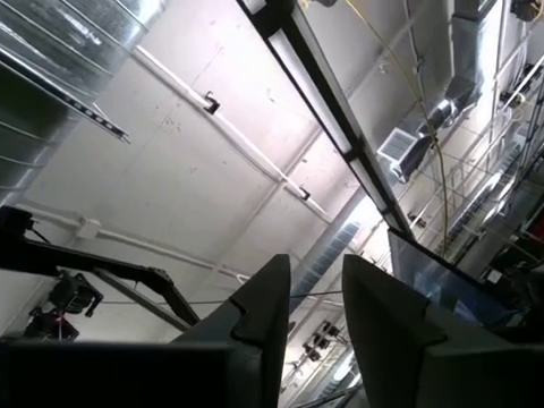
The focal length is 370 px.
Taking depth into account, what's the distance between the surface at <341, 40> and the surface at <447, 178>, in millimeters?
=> Close to 3199 millimeters.
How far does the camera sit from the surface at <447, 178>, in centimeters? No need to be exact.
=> Maybe 537 centimeters.
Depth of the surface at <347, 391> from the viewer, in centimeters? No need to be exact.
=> Close to 557 centimeters.
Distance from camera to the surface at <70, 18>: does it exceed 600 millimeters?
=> Yes
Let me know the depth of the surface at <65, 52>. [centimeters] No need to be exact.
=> Looks like 135 centimeters.
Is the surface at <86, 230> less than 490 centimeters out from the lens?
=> Yes
